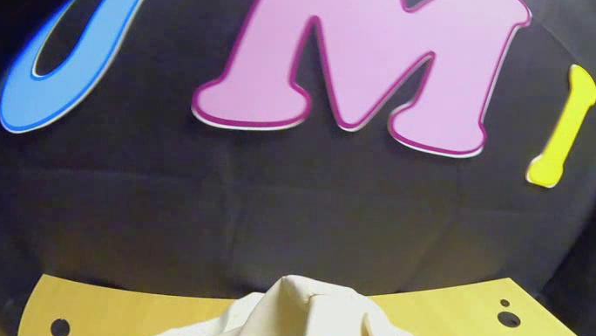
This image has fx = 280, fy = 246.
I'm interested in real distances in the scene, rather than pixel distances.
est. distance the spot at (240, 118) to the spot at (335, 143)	11.2 cm
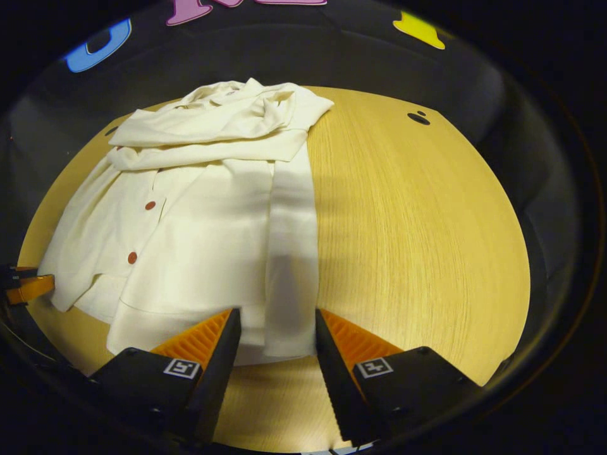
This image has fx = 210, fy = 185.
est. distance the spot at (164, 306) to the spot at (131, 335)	4.9 cm
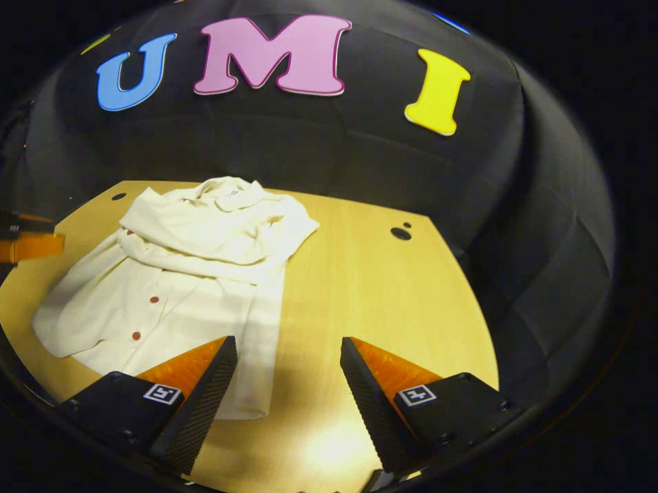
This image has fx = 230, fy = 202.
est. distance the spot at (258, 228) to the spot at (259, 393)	28.6 cm
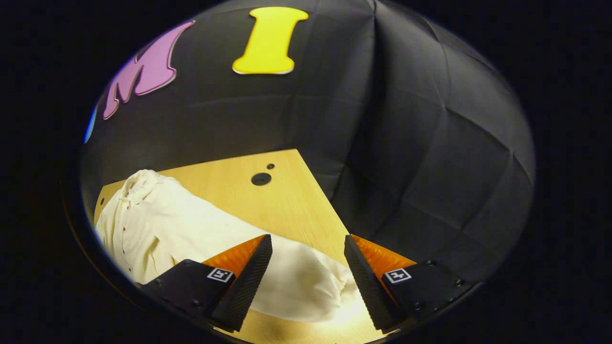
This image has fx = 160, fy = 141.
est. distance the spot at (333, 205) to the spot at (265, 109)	57.4 cm
